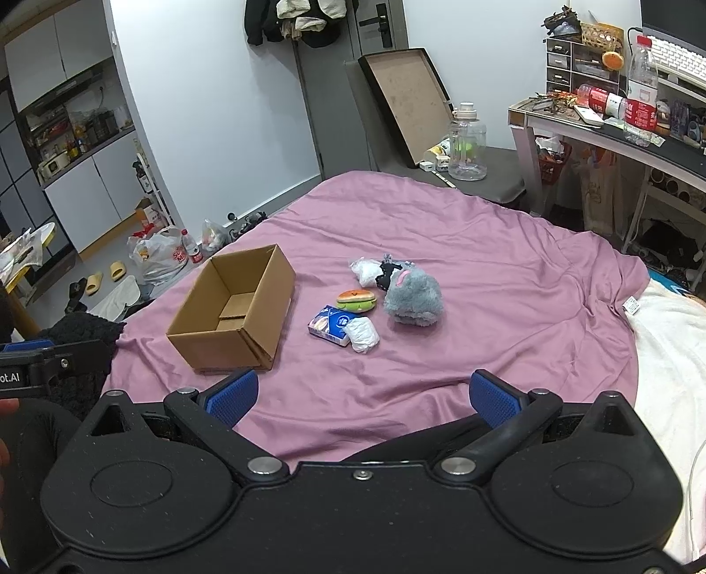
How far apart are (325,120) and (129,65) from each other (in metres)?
1.095

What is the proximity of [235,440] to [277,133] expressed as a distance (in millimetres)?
1839

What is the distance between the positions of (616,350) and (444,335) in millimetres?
263

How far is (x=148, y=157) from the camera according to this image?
4.076ft

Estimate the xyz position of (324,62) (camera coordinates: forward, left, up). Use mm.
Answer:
(1354, 188, 1147)

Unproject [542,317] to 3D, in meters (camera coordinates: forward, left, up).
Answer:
(0.443, -0.272, -0.038)

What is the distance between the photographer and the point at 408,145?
3.088 feet

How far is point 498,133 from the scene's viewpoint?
1.021m

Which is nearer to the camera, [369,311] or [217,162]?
[369,311]

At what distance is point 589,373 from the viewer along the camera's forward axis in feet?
1.146

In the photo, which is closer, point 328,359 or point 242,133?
point 328,359

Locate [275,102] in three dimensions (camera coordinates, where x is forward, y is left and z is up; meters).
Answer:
(1.508, 0.467, 1.014)

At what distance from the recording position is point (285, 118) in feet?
5.257

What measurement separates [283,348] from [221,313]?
179 mm

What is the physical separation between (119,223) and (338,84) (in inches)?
77.25

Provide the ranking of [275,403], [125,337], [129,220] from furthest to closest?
[129,220], [125,337], [275,403]

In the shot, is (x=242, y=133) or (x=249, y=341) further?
(x=242, y=133)

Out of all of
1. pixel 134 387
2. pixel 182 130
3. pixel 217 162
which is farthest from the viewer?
pixel 217 162

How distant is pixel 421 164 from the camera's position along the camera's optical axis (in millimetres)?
964

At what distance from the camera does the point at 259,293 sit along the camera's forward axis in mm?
452

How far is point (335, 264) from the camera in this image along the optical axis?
60.9cm

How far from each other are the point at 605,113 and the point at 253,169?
159.5cm

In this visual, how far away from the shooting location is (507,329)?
1.443 ft
